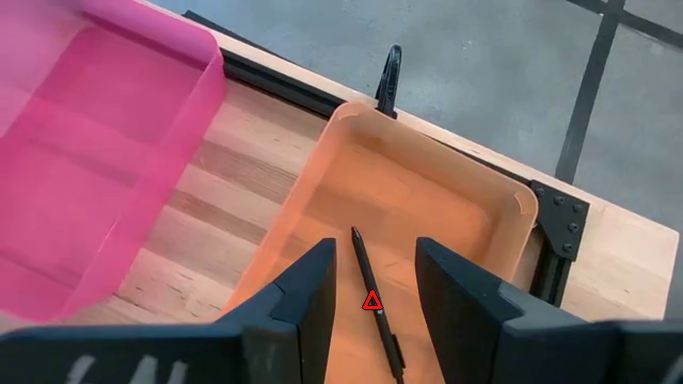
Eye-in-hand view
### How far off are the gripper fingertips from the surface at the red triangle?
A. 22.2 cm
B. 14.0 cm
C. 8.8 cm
A. 22.2 cm

